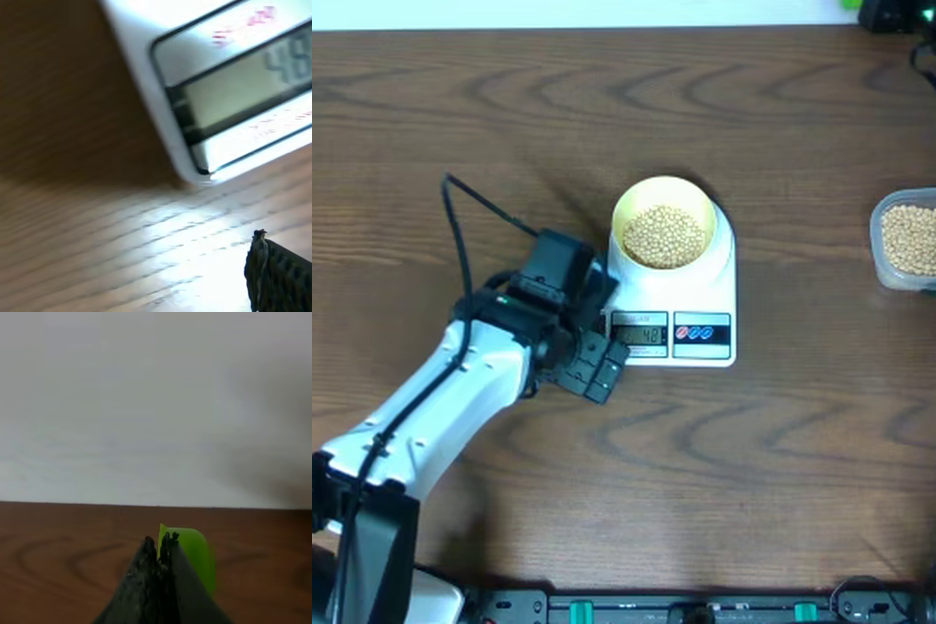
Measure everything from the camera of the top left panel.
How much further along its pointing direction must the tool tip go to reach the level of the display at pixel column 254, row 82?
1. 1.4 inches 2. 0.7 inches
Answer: 1
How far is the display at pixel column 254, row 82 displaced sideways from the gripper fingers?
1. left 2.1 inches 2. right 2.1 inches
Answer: 2
